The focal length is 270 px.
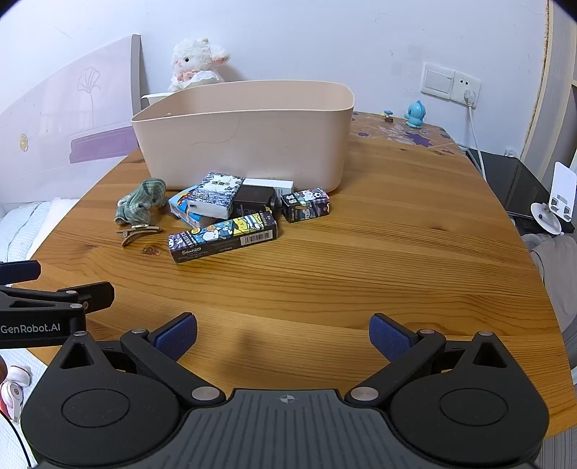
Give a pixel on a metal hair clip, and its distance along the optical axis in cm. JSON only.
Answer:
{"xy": [139, 232], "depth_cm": 29.0}

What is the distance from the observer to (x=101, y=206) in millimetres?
357

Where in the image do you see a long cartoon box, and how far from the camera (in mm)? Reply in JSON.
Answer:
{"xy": [224, 235], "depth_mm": 262}

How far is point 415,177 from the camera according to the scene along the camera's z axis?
1.272ft

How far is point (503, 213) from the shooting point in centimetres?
32.9

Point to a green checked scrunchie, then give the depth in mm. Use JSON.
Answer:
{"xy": [142, 202], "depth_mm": 288}

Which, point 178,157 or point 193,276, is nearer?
point 193,276

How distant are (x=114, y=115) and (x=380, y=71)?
770 mm

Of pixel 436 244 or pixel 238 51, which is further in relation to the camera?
pixel 238 51

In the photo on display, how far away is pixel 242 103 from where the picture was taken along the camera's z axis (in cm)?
43.5

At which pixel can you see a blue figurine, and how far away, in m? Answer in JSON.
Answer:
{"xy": [417, 114], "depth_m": 0.540}

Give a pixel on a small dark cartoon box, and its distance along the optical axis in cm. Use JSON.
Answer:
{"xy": [305, 205], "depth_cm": 29.6}

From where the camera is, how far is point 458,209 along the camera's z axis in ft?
1.084

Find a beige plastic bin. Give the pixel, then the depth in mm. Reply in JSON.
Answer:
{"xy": [249, 134], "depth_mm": 285}

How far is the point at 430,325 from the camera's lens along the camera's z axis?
0.693 ft

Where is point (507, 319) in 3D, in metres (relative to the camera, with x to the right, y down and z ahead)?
(0.227, 0.067, 0.205)

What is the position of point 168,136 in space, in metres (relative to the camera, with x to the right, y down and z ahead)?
(-0.150, -0.147, 0.293)

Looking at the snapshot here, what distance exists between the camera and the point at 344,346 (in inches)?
7.99

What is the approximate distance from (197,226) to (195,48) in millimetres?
507

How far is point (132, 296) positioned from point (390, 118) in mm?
657

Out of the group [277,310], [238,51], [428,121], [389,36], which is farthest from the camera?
[428,121]

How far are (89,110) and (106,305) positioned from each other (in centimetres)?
85.1

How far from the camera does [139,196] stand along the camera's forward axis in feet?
0.925
